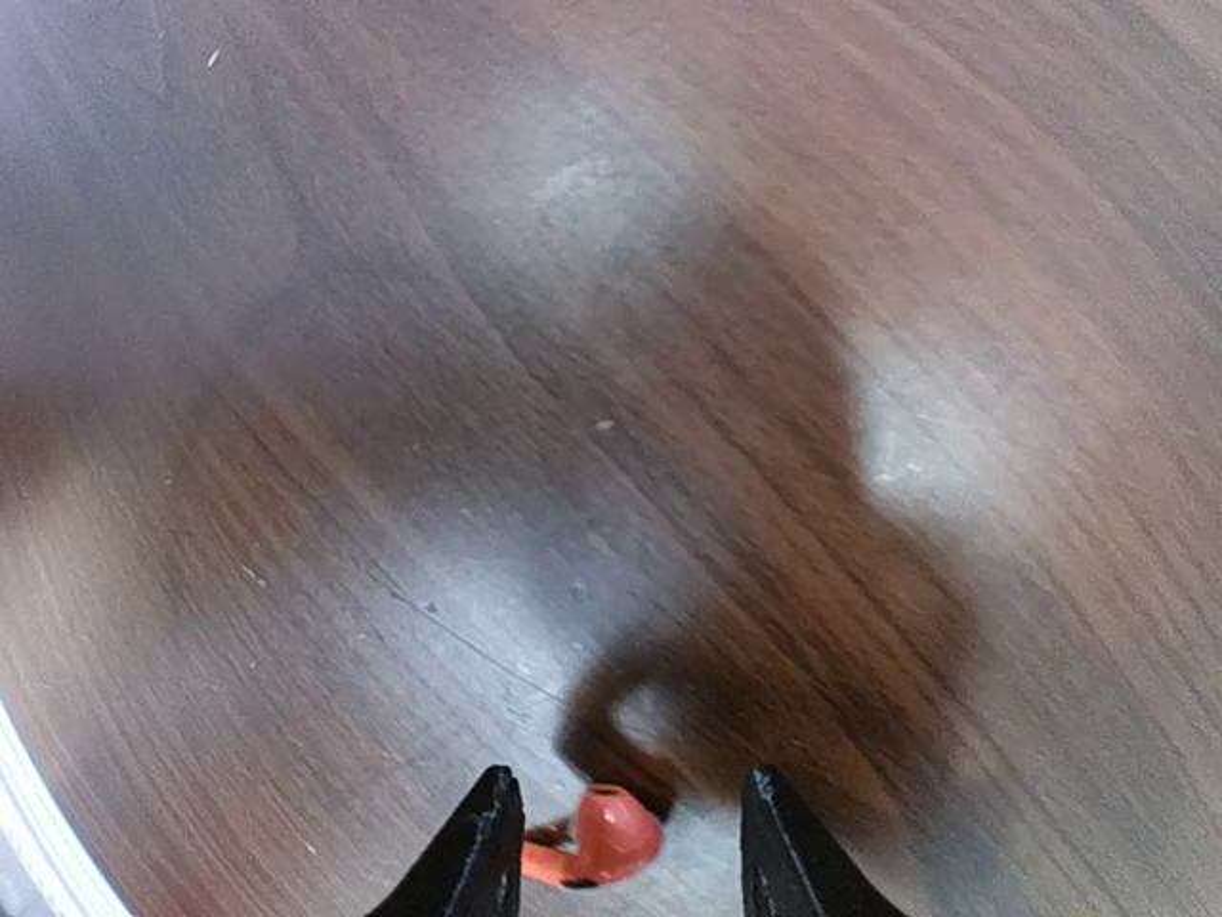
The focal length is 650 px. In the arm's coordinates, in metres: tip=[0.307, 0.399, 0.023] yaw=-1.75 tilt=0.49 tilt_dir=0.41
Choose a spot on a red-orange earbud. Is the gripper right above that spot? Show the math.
Red-orange earbud: at (617, 830)
Going straight down, the gripper lands at: (644, 779)
Gap right in the picture ≈ -0.003 m
Gap up in the picture ≈ -0.008 m
Picture right, in the arm's axes = (cos(yaw), sin(yaw)) = (cos(-1.75), sin(-1.75)) = (-0.178, -0.984)
Picture up, in the arm's axes = (-sin(yaw), cos(yaw)) = (0.984, -0.178)
Move = gap right · picture right + gap up · picture up = -0.003 · (-0.178, -0.984) + (-0.008) · (0.984, -0.178) = (-0.007, 0.004) m
Target = tip + move = (0.307, 0.399) + (-0.007, 0.004) = (0.300, 0.403) m
Distance to move = √((-0.007)² + 0.004²) = 0.008 m
Lined up (within 0.02 m)? 0.008 < 0.02, so yes
